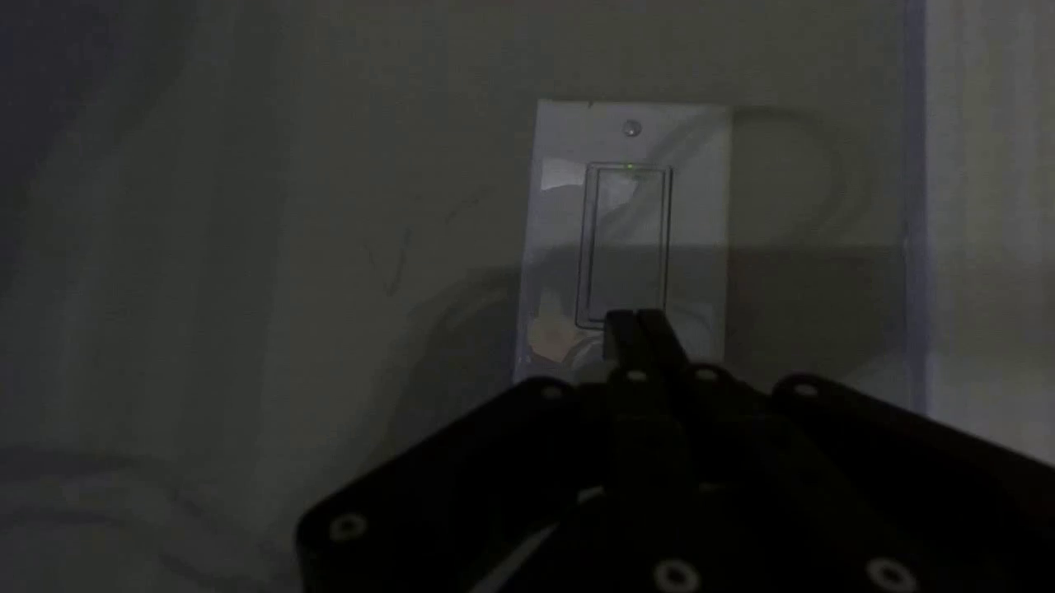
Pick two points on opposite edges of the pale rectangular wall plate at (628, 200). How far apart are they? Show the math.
Actual size ~ 7.9 cm
Edges: (525, 239), (727, 246)
Size in the image = sqrt((727 - 525)**2 + (246 - 239)**2) = 202 px
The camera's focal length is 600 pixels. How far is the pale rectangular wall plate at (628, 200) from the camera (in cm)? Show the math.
Distance = focal length * actual size / size in the image = 600 * 7.9 / 202 = 23.5 cm
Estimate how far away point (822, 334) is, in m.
0.227
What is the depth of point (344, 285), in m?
0.254
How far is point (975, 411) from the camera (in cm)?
21.5
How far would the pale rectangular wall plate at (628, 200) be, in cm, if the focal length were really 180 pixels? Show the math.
Distance = focal length * actual size / size in the image = 180 * 7.9 / 202 = 7.0 cm
